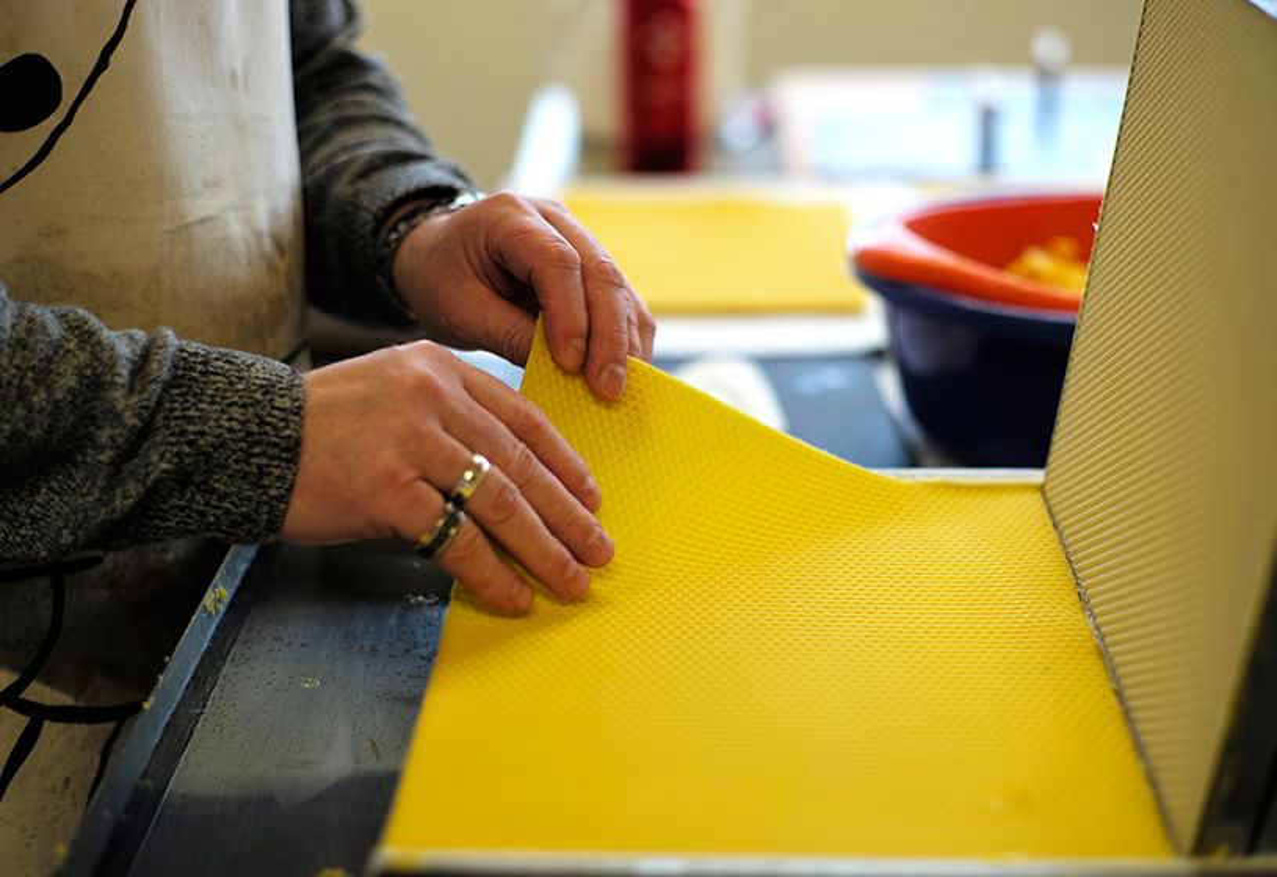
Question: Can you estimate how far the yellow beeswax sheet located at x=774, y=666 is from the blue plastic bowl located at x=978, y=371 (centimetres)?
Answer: 52 centimeters.

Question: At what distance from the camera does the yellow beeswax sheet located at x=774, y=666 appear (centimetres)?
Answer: 114 centimeters.

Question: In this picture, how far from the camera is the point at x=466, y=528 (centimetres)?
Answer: 120 centimeters.

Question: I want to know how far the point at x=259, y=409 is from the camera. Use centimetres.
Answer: 117 centimeters.

